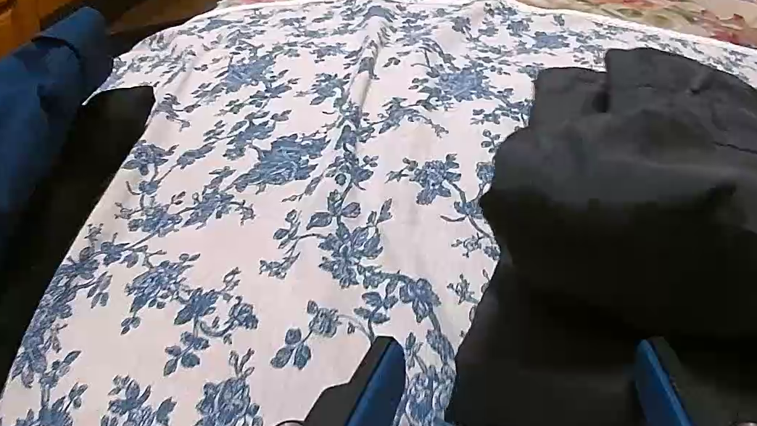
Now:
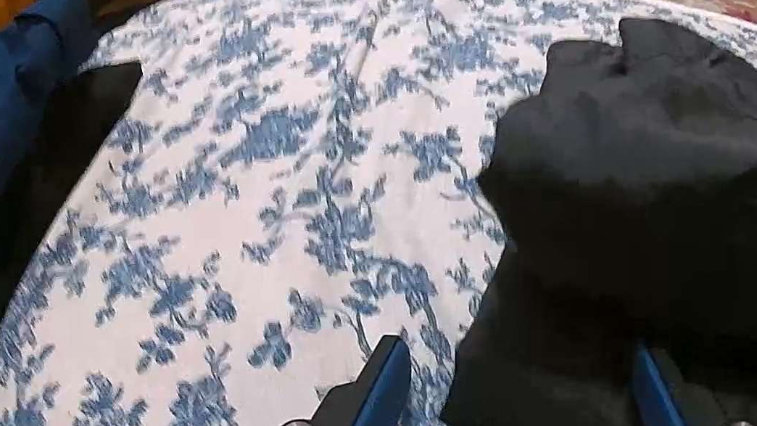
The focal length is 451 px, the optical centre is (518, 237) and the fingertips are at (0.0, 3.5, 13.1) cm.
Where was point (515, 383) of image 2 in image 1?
[514, 379]
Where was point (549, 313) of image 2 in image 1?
[547, 317]
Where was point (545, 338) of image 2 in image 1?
[537, 337]
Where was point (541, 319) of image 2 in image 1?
[538, 323]
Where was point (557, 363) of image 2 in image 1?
[554, 360]
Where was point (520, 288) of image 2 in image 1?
[517, 296]
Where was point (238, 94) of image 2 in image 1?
[248, 121]
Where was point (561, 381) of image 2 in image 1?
[559, 376]
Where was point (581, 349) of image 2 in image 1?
[577, 347]
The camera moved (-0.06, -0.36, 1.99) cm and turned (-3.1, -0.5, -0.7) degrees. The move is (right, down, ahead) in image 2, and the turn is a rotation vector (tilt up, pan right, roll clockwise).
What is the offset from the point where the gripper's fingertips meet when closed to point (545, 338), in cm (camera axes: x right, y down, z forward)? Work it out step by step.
Match in image 1: (537, 337)
Lens distortion: small
Corrected for the turn = (537, 337) rotated by (3.1, 0.5, 0.7) degrees = (540, 312)
Shift in y = 312 - 338 = -26 px
Pixels from centre = 312 - 237 = 75 px
Depth = (focal length · move down - pixels from centre · move ahead) / shift = (451 · (-0.36) - 75 · 1.99) / (-26) = (-162.36 - 149.25) / (-26) = -311.61 / (-26) = 12.0 cm
Right of the camera = (x - centre x) · depth / focal length = (545 - 518) · 12.0 / 451 = 0.7 cm
Down from the camera = (y - centre y) · depth / focal length = (338 - 237) · 12.0 / 451 = 2.7 cm
Offset = (right, down, depth) - fingertips = (0.7, 2.7, 12.0) - (0.0, 3.5, 13.1) = (0.7, -0.8, -1.1) cm
If I closed now, would that point be between the fingertips? maybe
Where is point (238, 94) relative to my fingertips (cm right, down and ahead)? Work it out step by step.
Match in image 1: (248, 121)
Lens distortion: too large to triangulate
Depth ≈ 24.9 cm
Right of the camera ≈ -18.8 cm
Down from the camera ≈ -9.6 cm
Offset = (right, down, depth) - fingertips = (-18.8, -9.6, 24.9) - (0.0, 3.5, 13.1) = (-18.8, -13.1, 11.8) cm
If I closed now, would that point be between the fingertips? no
